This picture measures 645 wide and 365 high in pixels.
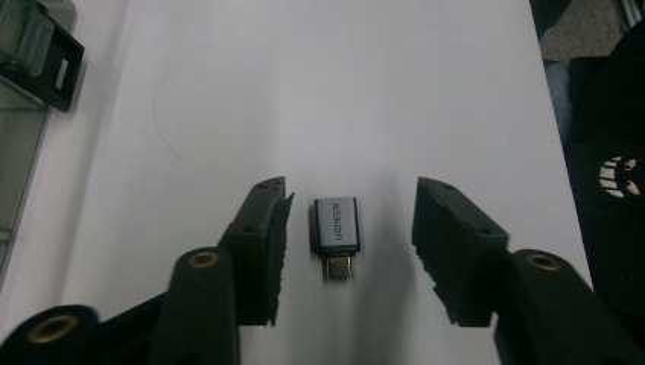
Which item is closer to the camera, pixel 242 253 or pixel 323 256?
pixel 242 253

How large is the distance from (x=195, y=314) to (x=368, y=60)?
119 mm

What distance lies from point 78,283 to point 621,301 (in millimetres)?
242

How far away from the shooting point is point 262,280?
7.1cm

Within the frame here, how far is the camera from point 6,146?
4.59 inches

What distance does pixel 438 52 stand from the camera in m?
0.140

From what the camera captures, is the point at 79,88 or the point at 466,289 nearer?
the point at 466,289

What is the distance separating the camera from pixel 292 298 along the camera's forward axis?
11.1 centimetres

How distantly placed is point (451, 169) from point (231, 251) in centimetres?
9.0

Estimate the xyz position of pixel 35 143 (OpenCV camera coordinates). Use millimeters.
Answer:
(-105, -14, 120)

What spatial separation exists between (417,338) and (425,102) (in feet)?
0.288

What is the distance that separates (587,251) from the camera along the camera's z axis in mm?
176

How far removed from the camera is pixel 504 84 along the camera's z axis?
0.137 meters

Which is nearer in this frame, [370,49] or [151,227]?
[151,227]

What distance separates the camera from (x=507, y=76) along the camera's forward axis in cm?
13.8

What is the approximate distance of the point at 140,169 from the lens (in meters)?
0.121

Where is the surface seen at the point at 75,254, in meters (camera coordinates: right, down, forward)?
(-0.084, 0.025, 0.112)

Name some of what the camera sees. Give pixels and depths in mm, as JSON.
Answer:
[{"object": "small grey adapter", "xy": [336, 234], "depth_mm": 109}]
